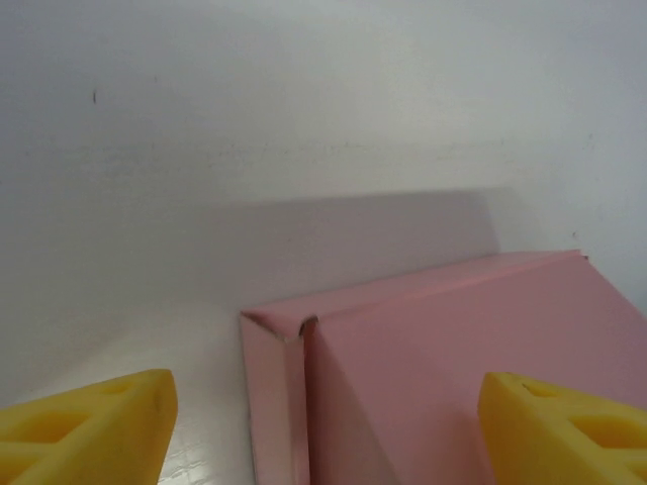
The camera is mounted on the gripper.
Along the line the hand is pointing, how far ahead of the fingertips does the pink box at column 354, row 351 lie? 0.2 in.
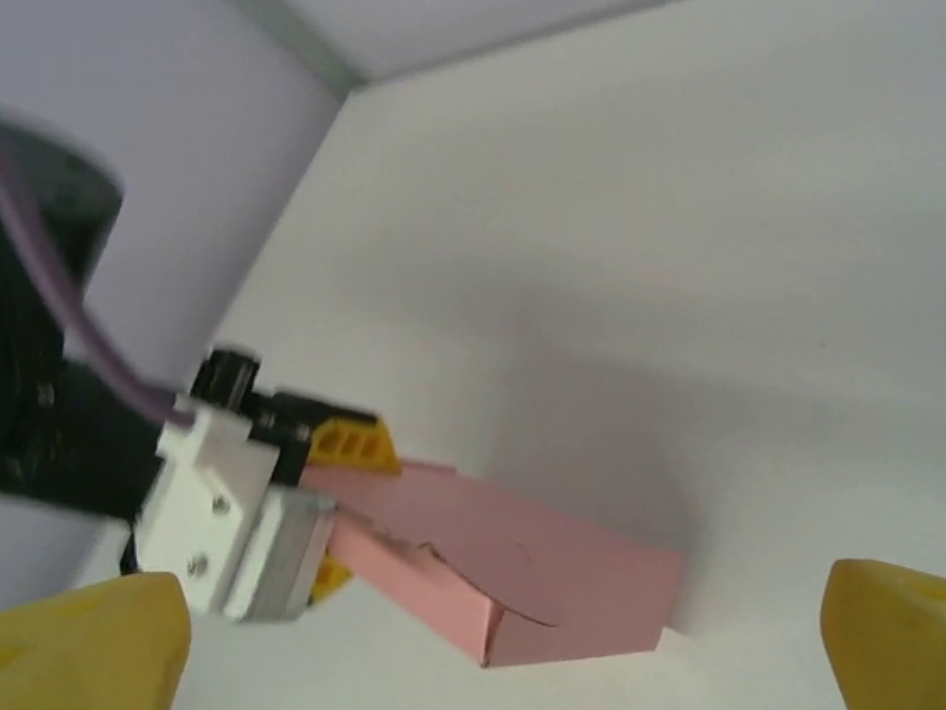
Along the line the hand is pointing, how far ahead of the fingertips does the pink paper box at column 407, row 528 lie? 3.9 in.
